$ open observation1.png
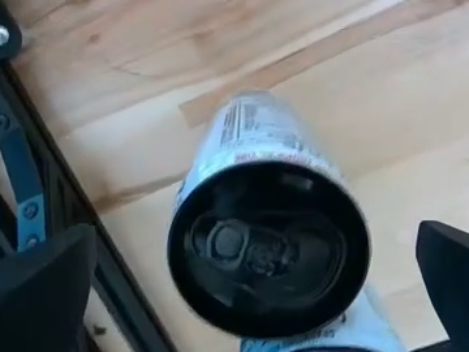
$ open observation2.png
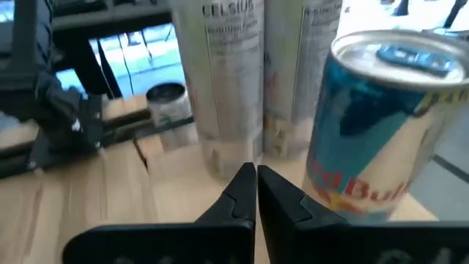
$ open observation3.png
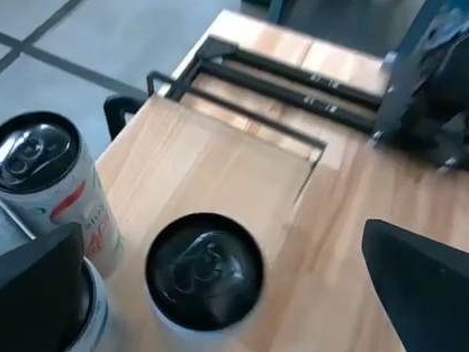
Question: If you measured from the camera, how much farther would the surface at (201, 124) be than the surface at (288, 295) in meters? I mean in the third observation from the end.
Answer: 0.143 m

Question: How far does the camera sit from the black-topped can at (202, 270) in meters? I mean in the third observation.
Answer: 0.162 m

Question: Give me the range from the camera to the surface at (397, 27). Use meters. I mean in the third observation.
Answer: 2.027 m

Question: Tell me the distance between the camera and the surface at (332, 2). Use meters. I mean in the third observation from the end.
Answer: 0.240 m

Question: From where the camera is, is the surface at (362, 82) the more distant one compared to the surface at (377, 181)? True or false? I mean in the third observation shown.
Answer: true

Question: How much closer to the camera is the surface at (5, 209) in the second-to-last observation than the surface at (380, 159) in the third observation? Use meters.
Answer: 0.217 m

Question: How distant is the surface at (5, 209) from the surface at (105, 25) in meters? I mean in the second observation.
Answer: 0.558 m

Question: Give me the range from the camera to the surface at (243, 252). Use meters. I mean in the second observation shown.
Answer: 0.035 m

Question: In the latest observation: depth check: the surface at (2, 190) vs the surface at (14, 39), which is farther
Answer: the surface at (14, 39)

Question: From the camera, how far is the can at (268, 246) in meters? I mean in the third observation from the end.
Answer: 0.118 m

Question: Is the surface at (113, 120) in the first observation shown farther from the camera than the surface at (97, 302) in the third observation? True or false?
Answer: true

